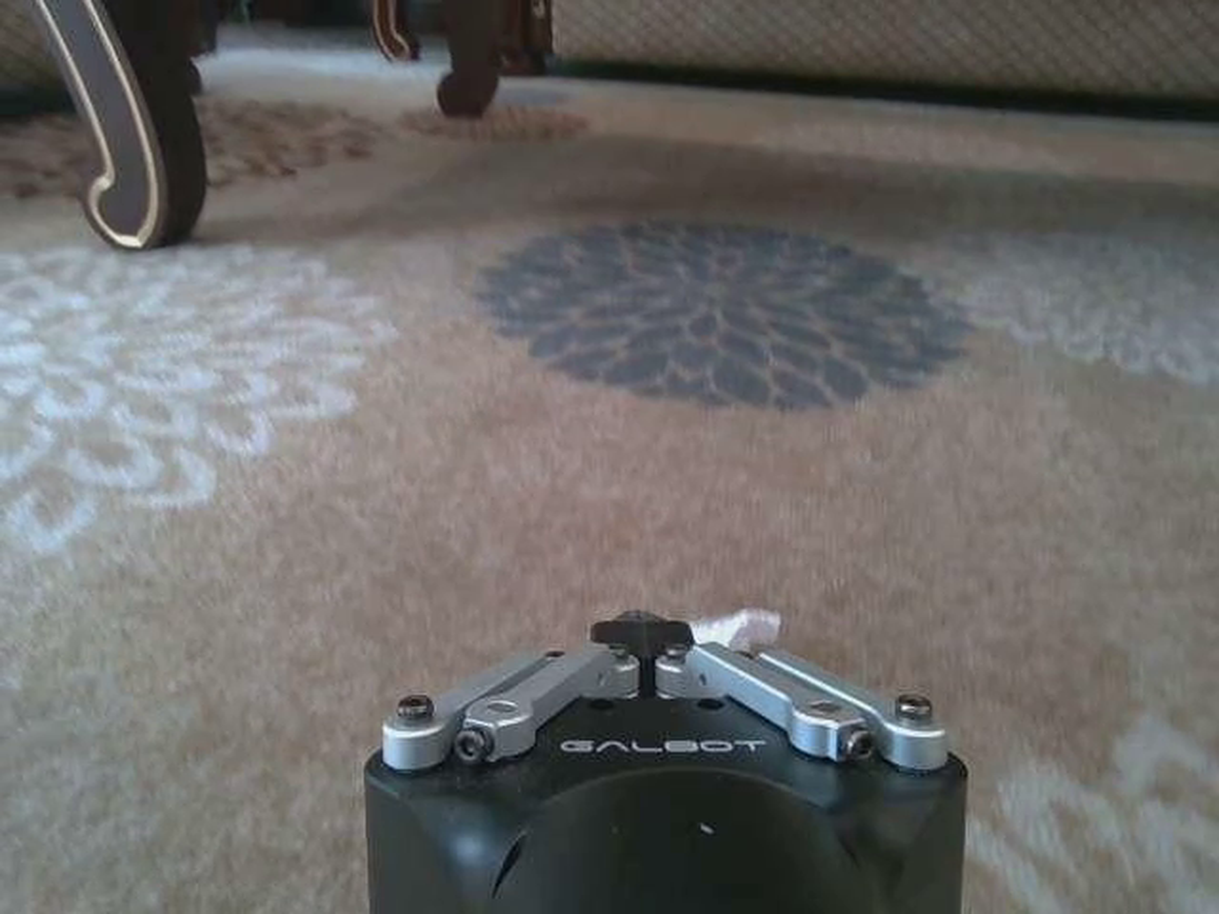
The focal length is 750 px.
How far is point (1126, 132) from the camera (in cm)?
125.9
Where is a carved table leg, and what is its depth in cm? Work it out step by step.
Position in the image: (480, 77)
Edge pixels: (451, 57), (497, 59)
Size in pixels = √((497 − 451)² + (59 − 57)²) = 46 px
True size ≈ 7.1 cm
Depth = focal length × true size ÷ size in pixels = 750 × 7.1 ÷ 46 = 115.8 cm
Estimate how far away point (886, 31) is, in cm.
136.4
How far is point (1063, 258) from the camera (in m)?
0.678
